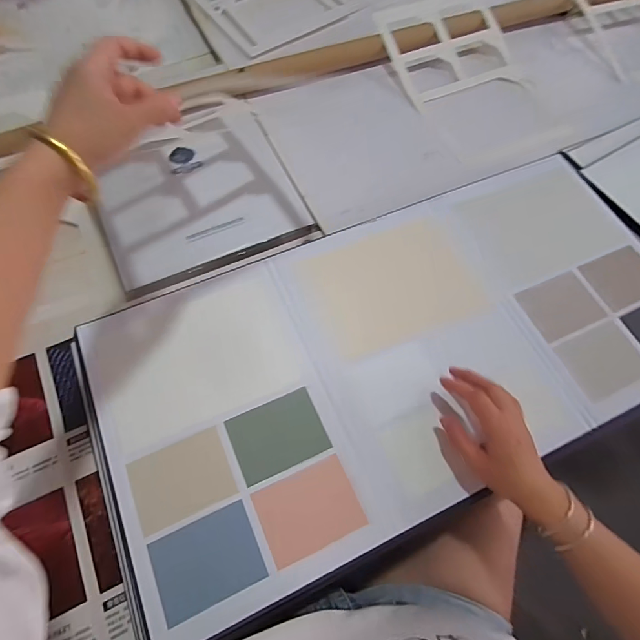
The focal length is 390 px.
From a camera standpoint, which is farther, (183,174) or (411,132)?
(411,132)

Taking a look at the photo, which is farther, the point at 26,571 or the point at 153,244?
the point at 153,244

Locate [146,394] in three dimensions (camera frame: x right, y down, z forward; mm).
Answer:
(-217, 92, 465)

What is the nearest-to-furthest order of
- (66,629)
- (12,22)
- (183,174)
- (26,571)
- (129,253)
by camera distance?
(26,571)
(66,629)
(129,253)
(183,174)
(12,22)

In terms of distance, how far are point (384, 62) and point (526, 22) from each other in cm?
40.0

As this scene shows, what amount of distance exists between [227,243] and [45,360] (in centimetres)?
30.6

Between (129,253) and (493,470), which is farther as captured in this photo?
(129,253)

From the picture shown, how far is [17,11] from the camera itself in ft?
2.297

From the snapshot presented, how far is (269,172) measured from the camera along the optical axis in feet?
2.129

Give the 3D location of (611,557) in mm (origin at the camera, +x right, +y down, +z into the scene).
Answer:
(261, 214, 390)

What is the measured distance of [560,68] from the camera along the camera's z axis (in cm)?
90.4

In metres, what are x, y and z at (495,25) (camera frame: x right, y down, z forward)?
(0.351, -0.604, 0.808)

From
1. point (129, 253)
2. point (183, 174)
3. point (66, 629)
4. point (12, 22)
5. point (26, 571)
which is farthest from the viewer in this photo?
point (12, 22)

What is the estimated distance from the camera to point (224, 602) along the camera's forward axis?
0.405m

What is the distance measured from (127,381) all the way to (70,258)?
246 mm

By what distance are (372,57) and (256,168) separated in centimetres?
34.2

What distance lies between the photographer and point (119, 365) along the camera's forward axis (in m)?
0.470

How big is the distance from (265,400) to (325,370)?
0.087 metres

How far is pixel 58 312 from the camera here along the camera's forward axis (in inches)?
21.33

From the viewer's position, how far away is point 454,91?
2.400 feet

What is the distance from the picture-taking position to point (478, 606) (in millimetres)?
523

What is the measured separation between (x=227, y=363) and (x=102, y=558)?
25.7 cm

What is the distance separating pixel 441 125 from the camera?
0.725m
